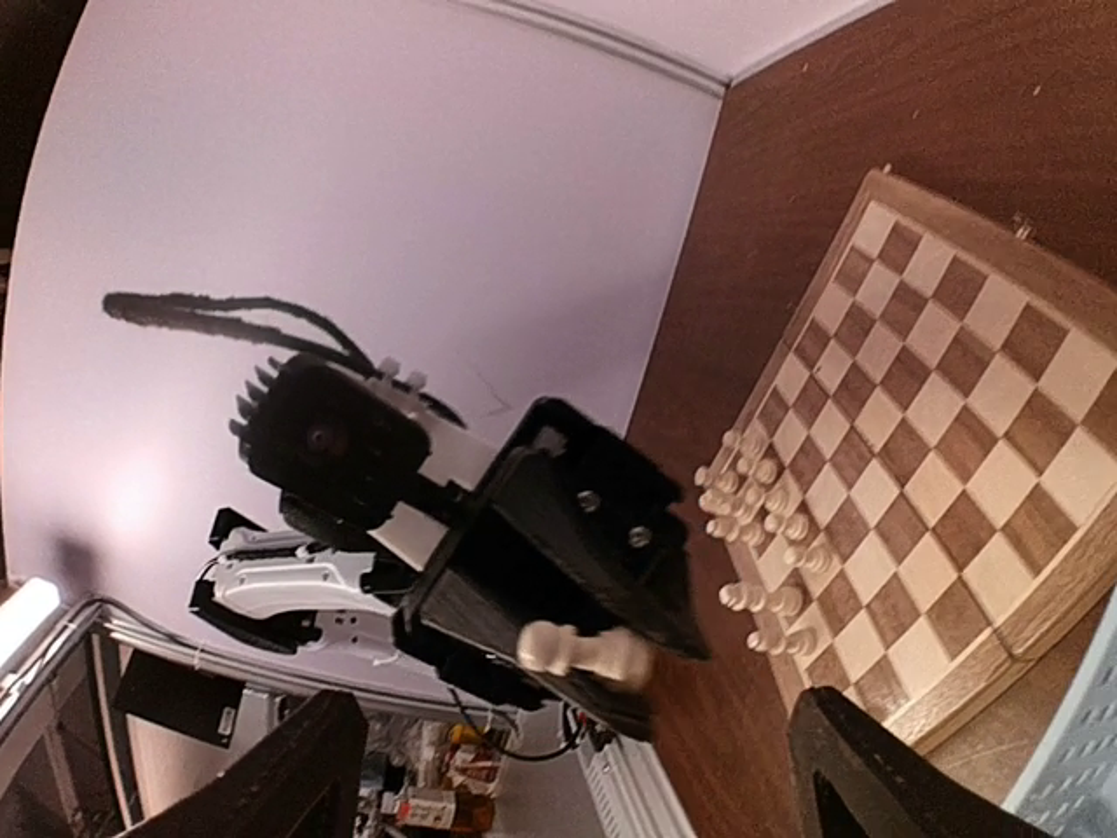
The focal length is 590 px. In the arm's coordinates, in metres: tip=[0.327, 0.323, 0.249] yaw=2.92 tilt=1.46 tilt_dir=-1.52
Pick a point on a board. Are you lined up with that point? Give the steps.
Board: at (932, 405)
Spot straight below the gripper: (1095, 706)
Offset right in the image ≈ 0.000 m
Offset up in the image ≈ 0.172 m
Image right, in the arm's axes = (cos(yaw), sin(yaw)) = (cos(2.92), sin(2.92)) = (-0.976, 0.220)
Image up, in the arm's axes = (-sin(yaw), cos(yaw)) = (-0.220, -0.976)
Move = offset right * image right + offset up * image up = 0.000 * (-0.976, 0.220) + 0.172 * (-0.220, -0.976) = (-0.038, -0.168) m
Goal = tip + move = (0.327, 0.323) + (-0.038, -0.168) = (0.289, 0.155) m
Distance to move = sqrt((-0.038)^2 + (-0.168)^2) = 0.172 m
Lined up (within 0.02 m)? 0.172 >= 0.02, so no
